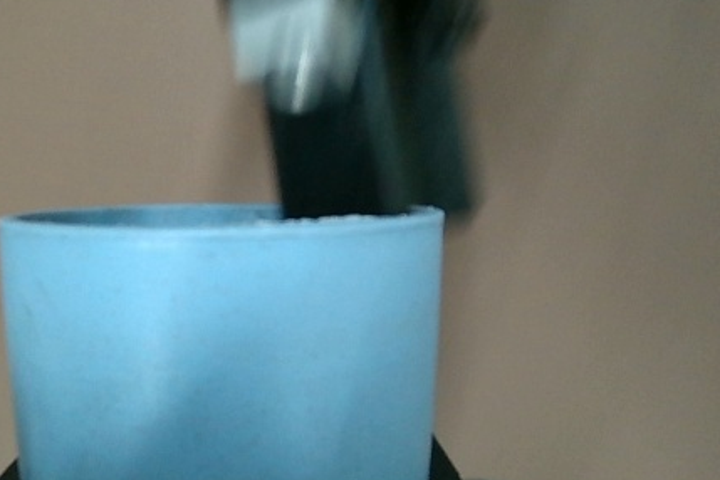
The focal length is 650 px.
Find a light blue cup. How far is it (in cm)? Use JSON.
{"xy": [222, 363], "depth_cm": 8.6}
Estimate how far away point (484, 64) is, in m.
0.41
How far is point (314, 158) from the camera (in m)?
0.15
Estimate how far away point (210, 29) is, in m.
0.43
